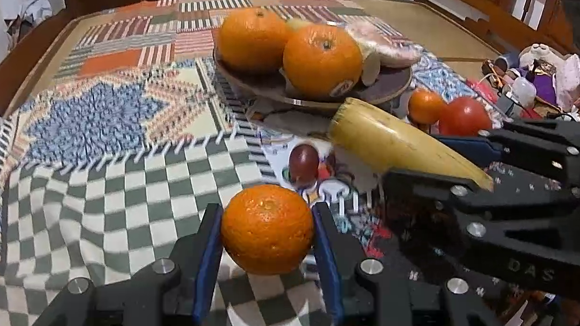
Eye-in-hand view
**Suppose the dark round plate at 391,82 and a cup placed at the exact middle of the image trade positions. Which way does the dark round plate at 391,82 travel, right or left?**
left

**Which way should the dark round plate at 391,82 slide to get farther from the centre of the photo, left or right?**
right

